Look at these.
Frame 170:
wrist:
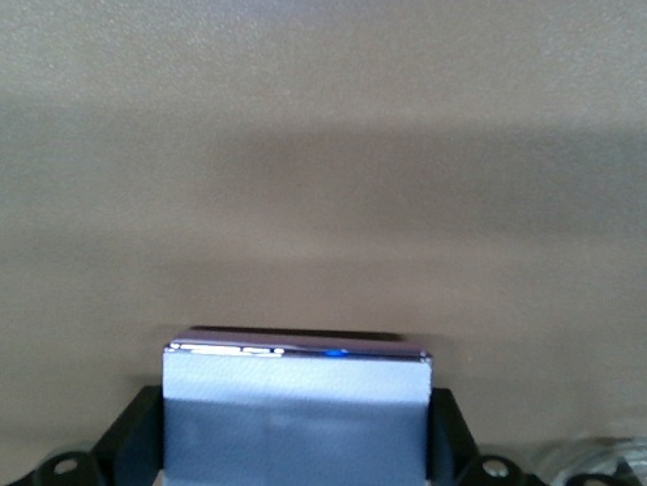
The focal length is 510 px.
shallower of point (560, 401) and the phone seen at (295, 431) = The phone seen at (295, 431)
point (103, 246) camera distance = 14.7cm
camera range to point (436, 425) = 13.3cm
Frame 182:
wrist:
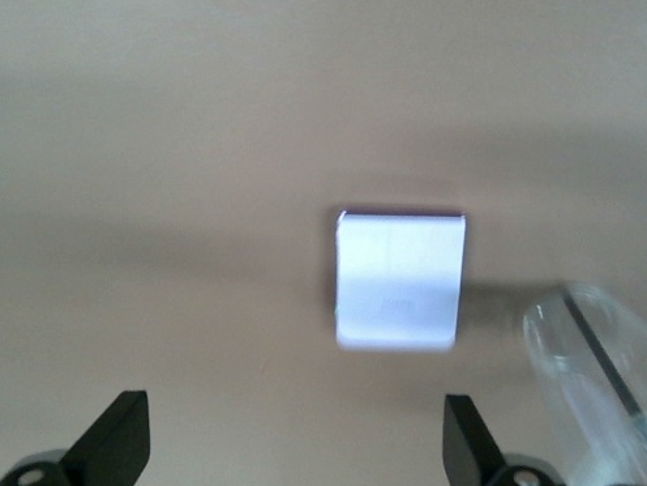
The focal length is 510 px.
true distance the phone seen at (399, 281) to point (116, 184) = 18.6cm
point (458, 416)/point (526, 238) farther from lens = Point (526, 238)
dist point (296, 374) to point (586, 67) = 26.0cm
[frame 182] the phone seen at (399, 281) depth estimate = 31.2cm
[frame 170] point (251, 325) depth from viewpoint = 15.3cm
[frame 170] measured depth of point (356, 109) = 13.5cm
